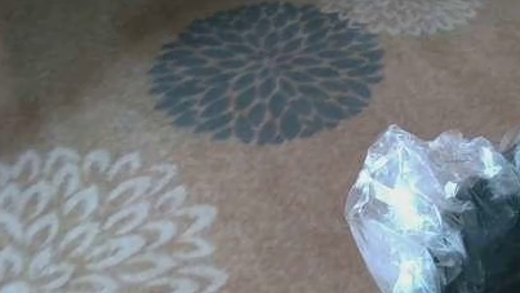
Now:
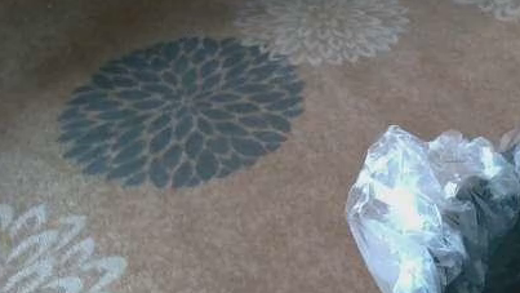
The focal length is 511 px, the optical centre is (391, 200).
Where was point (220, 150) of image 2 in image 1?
[302, 111]
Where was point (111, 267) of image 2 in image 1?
[202, 215]
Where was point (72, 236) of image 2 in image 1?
[165, 183]
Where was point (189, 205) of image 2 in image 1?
[274, 162]
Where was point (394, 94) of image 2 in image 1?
[472, 68]
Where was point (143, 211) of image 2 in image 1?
[231, 164]
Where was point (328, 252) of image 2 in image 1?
hidden
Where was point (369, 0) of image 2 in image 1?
out of view
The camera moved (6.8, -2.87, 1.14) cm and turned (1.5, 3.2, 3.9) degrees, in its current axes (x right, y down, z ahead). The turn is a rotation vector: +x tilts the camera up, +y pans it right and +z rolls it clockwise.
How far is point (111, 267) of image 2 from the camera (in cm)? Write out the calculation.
In image 1: (202, 215)
Lens distortion: small
Corrected for the turn = (202, 215) rotated by (-1.5, -3.2, -3.9) degrees = (171, 243)
Disparity in x = 171 - 111 = 60 px
Pixels from centre = 171 - 391 = -220 px
Depth = (focal length · move right - pixels from centre · move ahead) / disparity = (511 · 6.8 - (-220) · 1.14) / 60 = (3474.8 - (-250.8)) / 60 = 3725.6 / 60 = 62.1 cm
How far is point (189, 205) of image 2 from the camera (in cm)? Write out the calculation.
In image 1: (274, 162)
Lens distortion: small
Corrected for the turn = (274, 162) rotated by (-1.5, -3.2, -3.9) degrees = (242, 184)
Disparity in x = 242 - 189 = 53 px
Pixels from centre = 242 - 391 = -149 px
Depth = (focal length · move right - pixels from centre · move ahead) / disparity = (511 · 6.8 - (-149) · 1.14) / 53 = (3474.8 - (-169.86)) / 53 = 3644.66 / 53 = 68.8 cm
